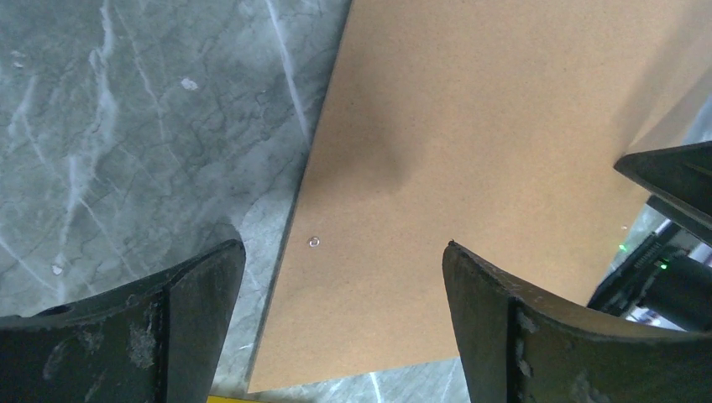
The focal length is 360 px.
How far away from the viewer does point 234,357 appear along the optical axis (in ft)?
0.577

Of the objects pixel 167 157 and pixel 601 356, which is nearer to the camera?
pixel 601 356

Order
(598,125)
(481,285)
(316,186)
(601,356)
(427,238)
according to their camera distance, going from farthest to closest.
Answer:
(598,125) → (427,238) → (316,186) → (481,285) → (601,356)

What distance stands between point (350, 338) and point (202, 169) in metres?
0.128

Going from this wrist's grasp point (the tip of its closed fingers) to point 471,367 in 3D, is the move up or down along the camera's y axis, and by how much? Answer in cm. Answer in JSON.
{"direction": "down", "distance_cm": 3.3}

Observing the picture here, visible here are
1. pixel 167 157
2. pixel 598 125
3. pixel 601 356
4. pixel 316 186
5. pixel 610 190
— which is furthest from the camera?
pixel 610 190

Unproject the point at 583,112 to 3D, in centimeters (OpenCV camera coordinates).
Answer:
(13.7, -5.5, 21.5)

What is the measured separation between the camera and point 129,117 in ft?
0.378

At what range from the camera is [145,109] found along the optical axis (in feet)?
0.382

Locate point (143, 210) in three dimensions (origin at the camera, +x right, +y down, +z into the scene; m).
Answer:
(-0.076, 0.002, 0.129)

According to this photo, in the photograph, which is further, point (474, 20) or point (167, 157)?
point (474, 20)

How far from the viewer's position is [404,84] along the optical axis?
0.154 m

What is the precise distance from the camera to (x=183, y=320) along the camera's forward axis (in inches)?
3.89

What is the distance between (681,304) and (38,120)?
1.520 feet

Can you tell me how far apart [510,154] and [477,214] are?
0.038m

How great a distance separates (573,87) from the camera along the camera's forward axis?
0.665 ft

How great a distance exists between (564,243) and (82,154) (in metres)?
0.290

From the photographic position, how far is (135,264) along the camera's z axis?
13.6 cm

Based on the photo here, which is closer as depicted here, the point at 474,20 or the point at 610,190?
the point at 474,20

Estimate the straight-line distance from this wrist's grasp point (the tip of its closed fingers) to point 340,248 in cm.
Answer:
2.7

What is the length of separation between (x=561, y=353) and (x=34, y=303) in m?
0.161

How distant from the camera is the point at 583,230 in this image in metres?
0.272

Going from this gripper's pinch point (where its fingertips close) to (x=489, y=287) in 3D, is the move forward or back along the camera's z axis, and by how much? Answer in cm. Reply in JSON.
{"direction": "back", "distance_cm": 5.4}

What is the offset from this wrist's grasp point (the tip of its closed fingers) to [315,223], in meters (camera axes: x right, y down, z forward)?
(-0.012, -0.008, 0.014)

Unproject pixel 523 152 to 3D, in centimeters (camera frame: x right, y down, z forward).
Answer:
(9.6, -2.9, 20.5)

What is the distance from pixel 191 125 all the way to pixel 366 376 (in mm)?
185

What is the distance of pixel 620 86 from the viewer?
0.726ft
